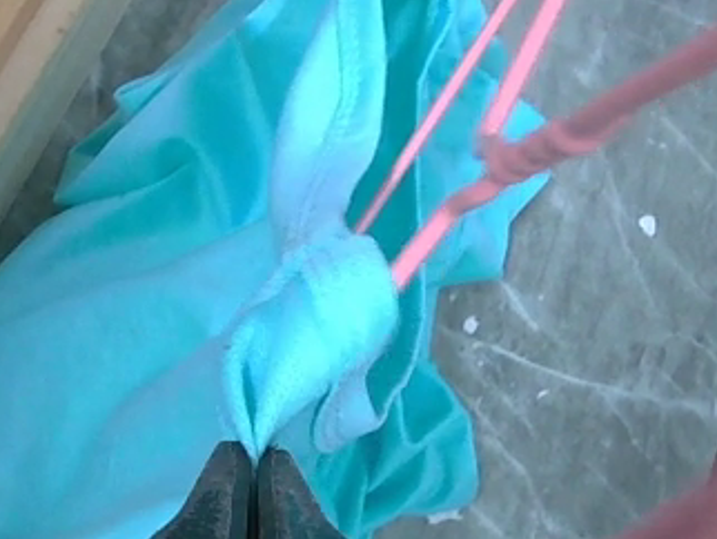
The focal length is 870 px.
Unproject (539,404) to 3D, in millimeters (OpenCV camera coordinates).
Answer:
(84, 64, 415)

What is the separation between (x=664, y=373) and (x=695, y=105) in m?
0.14

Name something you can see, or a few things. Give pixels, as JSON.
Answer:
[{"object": "t-shirt", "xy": [159, 295]}]

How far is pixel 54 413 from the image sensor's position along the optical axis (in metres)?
0.30

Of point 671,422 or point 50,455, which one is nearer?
point 50,455

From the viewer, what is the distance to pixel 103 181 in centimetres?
35.6

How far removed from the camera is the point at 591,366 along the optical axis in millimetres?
426

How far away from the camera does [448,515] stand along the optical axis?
1.287 feet

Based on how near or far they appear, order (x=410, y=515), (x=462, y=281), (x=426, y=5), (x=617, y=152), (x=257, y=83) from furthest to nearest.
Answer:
(x=617, y=152)
(x=462, y=281)
(x=410, y=515)
(x=257, y=83)
(x=426, y=5)

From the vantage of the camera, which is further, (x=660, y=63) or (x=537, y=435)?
(x=660, y=63)

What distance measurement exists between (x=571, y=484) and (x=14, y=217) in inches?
11.17

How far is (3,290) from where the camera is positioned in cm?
33.8

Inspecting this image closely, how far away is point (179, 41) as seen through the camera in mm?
424

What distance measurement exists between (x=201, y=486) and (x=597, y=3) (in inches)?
16.65

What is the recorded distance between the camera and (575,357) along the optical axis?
0.42 m

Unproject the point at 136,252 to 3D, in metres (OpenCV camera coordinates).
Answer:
(-0.088, -0.007, 0.341)

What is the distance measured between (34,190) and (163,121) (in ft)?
0.28

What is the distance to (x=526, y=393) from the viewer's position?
41.5 centimetres
